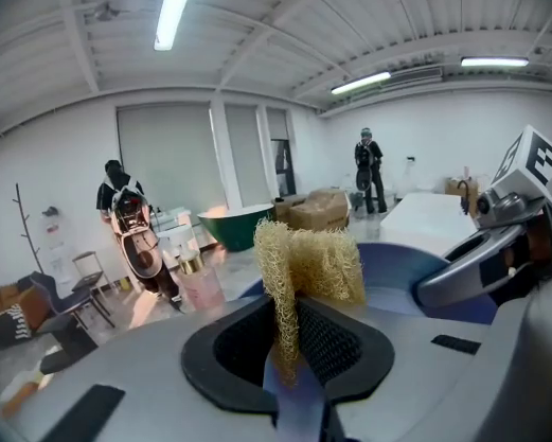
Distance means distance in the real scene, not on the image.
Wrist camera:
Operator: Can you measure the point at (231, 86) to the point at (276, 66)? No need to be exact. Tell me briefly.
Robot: Close to 0.8 m.
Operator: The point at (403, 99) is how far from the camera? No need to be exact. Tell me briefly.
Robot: The depth is 2.5 m.
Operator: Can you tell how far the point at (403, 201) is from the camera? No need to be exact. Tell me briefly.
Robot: About 1.6 m from the camera.
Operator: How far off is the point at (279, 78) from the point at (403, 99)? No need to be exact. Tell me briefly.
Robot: roughly 2.8 m
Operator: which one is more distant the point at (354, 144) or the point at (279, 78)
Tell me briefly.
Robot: The point at (354, 144).
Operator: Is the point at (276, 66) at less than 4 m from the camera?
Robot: Yes.
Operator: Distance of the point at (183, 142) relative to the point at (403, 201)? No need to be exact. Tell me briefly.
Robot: They're about 3.3 m apart.
